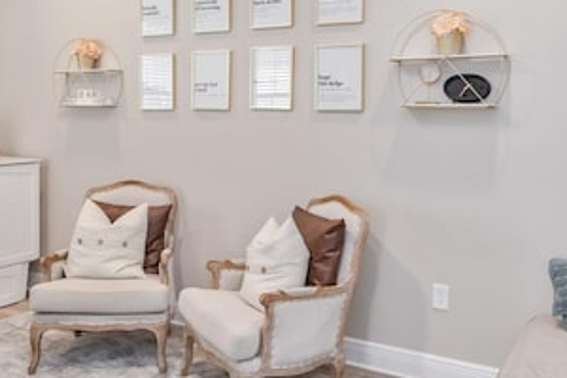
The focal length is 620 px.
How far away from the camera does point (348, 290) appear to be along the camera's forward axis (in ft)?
9.81

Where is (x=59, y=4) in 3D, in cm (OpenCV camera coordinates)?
(-163, -134, 442)

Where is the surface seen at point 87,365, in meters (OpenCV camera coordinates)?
(-1.03, 0.92, 3.42)

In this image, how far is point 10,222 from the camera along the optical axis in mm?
4424

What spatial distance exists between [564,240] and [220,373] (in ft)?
5.98

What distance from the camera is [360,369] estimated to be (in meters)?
3.40

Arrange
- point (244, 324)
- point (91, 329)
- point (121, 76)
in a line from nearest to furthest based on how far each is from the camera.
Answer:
point (244, 324) → point (91, 329) → point (121, 76)

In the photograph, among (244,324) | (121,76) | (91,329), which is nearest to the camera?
(244,324)

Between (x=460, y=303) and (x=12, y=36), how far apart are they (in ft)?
12.4

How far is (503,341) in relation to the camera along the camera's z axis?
3022 millimetres

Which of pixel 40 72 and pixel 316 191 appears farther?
pixel 40 72

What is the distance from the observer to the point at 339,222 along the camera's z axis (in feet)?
10.3

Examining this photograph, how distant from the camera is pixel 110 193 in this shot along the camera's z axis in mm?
4096

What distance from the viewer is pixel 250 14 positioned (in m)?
3.57

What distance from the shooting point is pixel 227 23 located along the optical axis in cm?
366

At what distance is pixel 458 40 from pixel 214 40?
1535 mm

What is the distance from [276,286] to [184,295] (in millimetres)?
507

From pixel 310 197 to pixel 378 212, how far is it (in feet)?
1.34

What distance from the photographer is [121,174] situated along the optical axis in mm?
4243

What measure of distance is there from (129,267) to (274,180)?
37.6 inches

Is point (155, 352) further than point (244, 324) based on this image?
Yes

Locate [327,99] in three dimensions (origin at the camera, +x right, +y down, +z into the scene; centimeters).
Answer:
(24, -49, 334)
